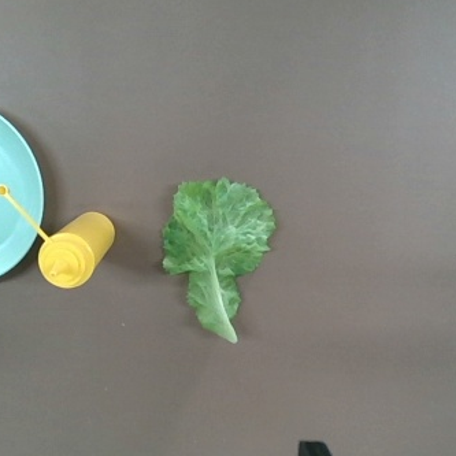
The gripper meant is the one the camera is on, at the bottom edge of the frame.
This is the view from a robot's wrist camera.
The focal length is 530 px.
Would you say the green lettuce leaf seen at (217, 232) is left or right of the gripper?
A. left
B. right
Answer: B.
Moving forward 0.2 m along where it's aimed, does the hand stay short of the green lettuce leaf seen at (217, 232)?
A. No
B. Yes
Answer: B.
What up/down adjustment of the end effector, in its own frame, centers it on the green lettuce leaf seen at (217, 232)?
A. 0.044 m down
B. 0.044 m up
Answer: B.
